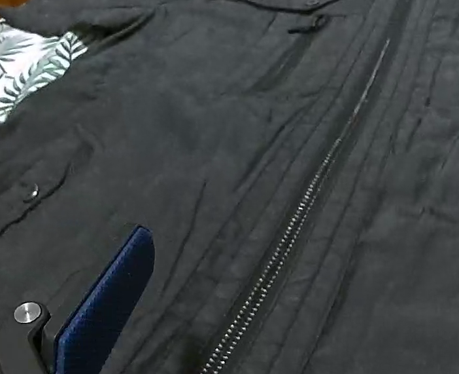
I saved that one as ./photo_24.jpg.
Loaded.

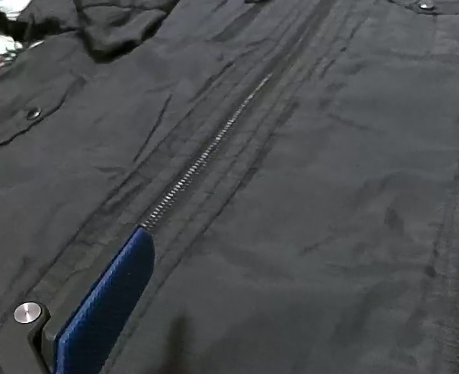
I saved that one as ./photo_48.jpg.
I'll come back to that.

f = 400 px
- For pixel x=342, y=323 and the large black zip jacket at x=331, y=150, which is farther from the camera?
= large black zip jacket at x=331, y=150
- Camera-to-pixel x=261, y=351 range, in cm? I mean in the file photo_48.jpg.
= 13
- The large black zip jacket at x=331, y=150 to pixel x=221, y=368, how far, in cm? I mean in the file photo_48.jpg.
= 13
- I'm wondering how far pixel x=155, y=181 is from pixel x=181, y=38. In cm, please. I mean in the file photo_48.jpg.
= 17
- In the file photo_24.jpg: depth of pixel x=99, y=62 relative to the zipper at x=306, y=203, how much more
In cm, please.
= 14
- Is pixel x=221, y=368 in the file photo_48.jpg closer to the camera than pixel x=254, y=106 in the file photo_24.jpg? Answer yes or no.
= yes
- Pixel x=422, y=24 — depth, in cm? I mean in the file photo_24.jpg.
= 26
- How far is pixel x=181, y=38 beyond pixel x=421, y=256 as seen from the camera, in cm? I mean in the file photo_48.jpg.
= 18
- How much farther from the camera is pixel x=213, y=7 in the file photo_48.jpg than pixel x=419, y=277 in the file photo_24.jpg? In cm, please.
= 23
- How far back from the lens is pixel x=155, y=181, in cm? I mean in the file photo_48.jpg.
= 21
